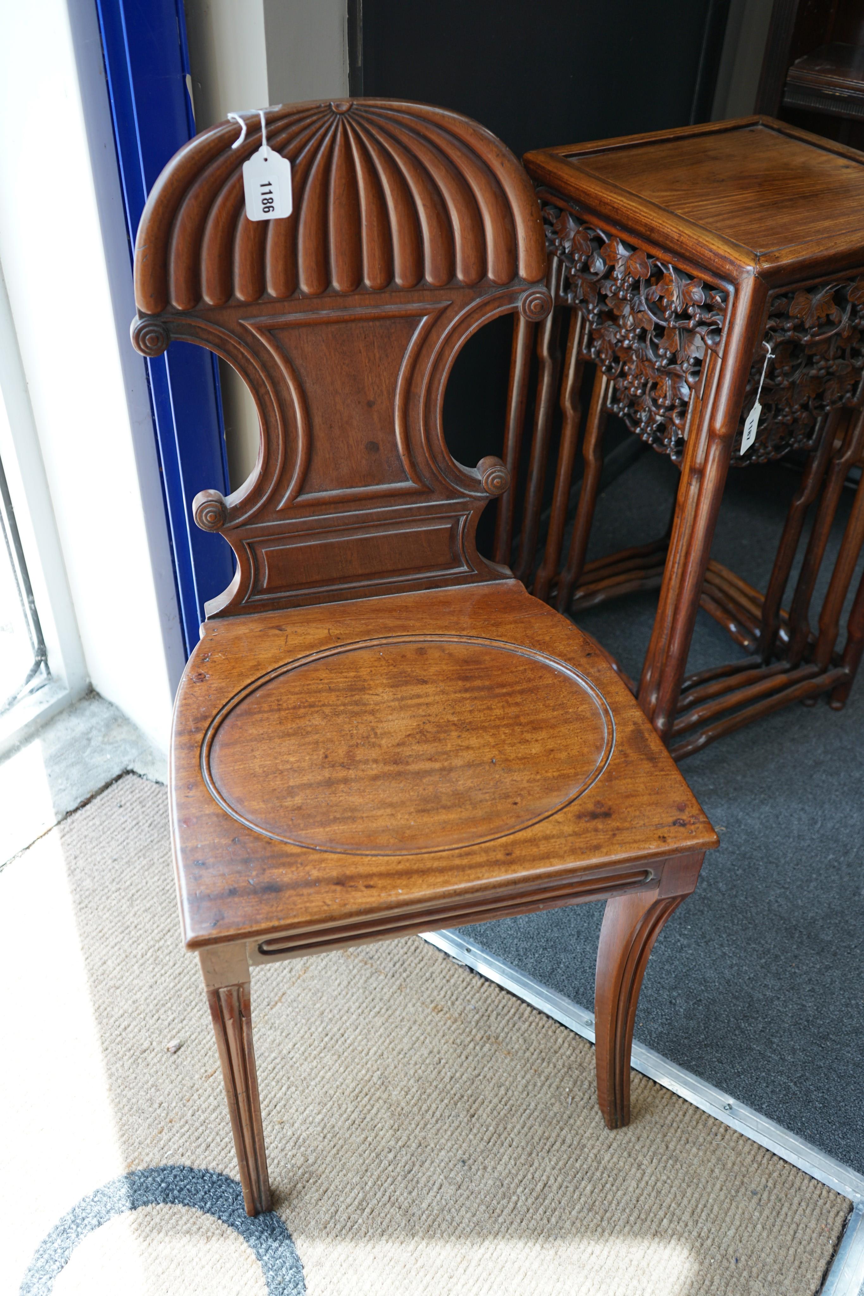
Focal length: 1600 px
The slender table leg seen at (697,509) is roughly 0.04 m across.
The carved chair back is roughly 0.34 m across.
The longest side of the chair seat is approximately 0.38 m.
Between the carved chair back seen at (346,336) and the chair seat seen at (409,771), the distance is 0.37 m.
